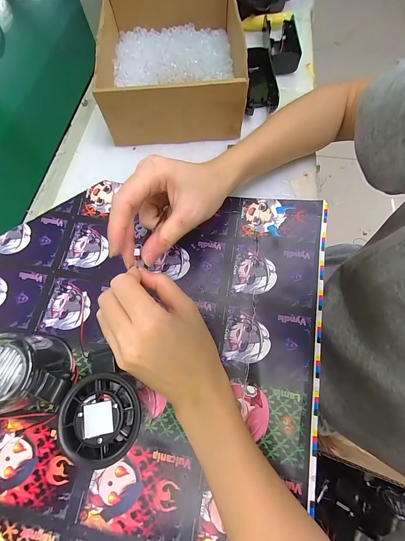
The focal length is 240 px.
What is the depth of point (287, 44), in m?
0.349
